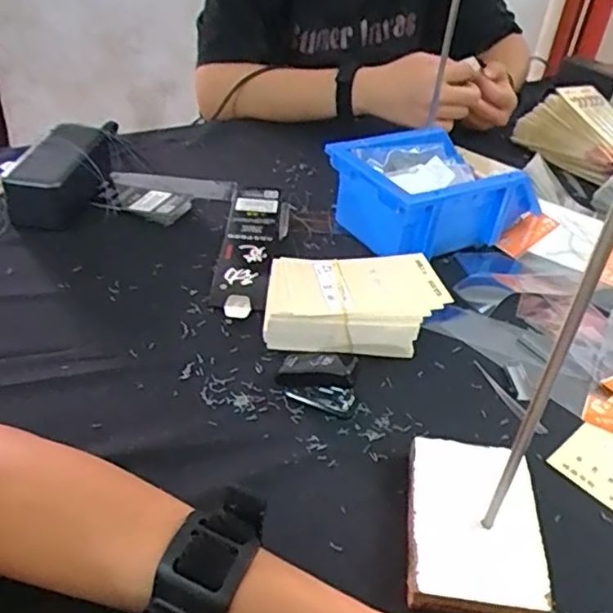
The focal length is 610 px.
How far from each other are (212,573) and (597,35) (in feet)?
7.822

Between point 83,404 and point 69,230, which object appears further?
point 69,230

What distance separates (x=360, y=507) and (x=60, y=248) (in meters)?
0.347

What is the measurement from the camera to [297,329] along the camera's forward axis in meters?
0.445

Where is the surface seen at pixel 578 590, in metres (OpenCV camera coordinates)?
(0.143, 0.150, 0.323)

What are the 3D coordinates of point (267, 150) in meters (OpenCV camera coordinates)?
(-0.046, -0.186, 0.732)

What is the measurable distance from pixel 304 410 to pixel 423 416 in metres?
0.082

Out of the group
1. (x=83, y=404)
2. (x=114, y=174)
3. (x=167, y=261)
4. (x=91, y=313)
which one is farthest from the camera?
(x=114, y=174)

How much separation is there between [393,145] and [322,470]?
0.360 meters

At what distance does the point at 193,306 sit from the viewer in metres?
0.487

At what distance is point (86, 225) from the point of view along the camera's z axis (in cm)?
56.9

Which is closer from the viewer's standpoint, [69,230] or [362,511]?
[362,511]

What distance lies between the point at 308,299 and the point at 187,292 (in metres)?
0.111

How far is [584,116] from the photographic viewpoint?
76.5 cm

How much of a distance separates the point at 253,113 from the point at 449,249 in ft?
1.208

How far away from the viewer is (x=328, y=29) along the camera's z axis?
37.41 inches

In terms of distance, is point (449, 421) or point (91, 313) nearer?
point (449, 421)

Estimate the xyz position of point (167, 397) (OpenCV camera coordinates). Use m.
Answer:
(-0.094, 0.061, 0.411)

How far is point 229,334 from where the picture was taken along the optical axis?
464 mm

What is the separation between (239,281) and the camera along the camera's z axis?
51.3 cm

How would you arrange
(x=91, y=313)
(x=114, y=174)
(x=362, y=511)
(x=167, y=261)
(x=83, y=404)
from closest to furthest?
(x=362, y=511) < (x=83, y=404) < (x=91, y=313) < (x=167, y=261) < (x=114, y=174)

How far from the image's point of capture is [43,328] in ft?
1.476

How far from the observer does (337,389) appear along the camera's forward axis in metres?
0.404
